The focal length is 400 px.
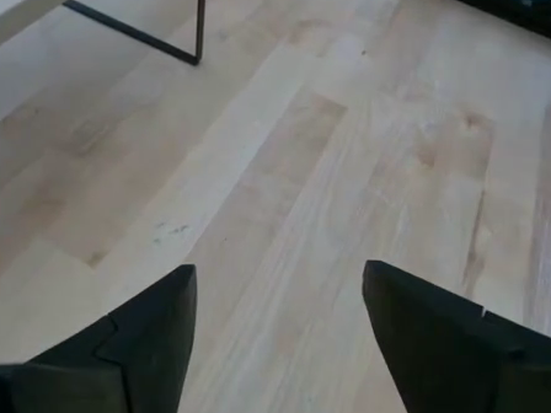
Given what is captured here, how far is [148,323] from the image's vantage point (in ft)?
0.227

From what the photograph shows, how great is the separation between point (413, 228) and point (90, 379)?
1.022 ft

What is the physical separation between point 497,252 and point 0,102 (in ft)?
1.387

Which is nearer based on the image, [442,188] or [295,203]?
[295,203]

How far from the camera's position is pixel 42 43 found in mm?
351

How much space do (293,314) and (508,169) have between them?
0.860 feet

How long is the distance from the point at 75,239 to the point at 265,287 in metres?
0.134

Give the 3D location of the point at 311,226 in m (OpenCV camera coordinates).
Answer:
(0.027, 0.016, 0.309)

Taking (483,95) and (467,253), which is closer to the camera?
(467,253)

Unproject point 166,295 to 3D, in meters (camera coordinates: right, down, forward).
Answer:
(-0.023, 0.019, 0.083)

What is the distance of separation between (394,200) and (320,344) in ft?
0.461

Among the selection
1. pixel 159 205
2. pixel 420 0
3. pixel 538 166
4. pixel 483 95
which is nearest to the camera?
pixel 159 205

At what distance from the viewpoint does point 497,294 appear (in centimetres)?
31.3

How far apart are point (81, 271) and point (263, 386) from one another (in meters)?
0.138

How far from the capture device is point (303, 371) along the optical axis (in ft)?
0.822

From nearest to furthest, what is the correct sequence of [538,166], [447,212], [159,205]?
1. [159,205]
2. [447,212]
3. [538,166]

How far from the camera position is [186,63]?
377 mm

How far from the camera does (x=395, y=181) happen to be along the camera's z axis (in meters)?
0.352

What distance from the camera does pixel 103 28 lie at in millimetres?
378

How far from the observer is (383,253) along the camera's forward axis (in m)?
0.310

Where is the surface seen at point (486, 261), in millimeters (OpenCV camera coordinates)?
(165, 43, 327)

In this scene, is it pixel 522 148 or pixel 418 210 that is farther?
pixel 522 148

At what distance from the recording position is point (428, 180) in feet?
1.186
